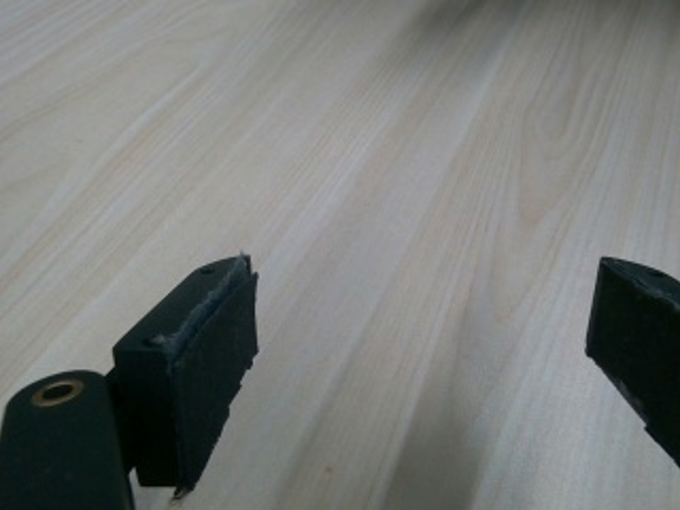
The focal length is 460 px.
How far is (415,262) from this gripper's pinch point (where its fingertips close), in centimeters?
4.8

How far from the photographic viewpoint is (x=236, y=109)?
0.200 m

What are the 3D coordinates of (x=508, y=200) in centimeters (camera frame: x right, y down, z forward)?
(6.6, -2.1, 17.4)

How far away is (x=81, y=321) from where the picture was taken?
0.149m

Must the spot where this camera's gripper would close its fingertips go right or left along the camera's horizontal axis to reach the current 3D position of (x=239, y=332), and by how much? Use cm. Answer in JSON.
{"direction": "left", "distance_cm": 3.9}

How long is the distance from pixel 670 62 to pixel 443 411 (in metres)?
0.224

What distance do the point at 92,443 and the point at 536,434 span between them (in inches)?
4.58

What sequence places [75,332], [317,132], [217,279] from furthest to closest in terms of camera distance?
1. [317,132]
2. [75,332]
3. [217,279]

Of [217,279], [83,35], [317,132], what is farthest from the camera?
[83,35]

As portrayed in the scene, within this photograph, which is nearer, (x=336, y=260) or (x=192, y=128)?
(x=336, y=260)

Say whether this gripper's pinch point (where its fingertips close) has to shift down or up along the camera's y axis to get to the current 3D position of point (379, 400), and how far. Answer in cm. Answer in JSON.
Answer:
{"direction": "down", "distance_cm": 3.5}

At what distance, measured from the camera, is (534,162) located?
18.5 cm

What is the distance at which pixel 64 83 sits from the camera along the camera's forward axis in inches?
8.17

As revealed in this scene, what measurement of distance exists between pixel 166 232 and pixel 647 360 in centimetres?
14.8

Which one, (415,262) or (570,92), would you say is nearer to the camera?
(415,262)

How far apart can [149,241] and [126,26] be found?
12.9 centimetres

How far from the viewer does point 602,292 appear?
87 mm

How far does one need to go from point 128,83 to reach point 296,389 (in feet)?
0.508

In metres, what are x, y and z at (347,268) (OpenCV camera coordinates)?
(0.003, 0.005, 0.158)

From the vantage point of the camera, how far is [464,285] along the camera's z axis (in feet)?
0.508

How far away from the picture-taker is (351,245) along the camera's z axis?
0.537 ft

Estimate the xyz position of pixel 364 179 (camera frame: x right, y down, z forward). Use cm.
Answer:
(1.0, -2.9, 18.0)

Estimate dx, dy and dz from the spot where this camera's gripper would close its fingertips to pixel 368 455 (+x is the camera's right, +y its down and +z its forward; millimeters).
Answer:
(-12, 48, 15)

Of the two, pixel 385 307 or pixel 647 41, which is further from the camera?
pixel 647 41

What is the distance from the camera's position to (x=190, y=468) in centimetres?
6.9

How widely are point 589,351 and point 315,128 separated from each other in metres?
0.140

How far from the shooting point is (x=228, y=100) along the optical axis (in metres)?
0.203
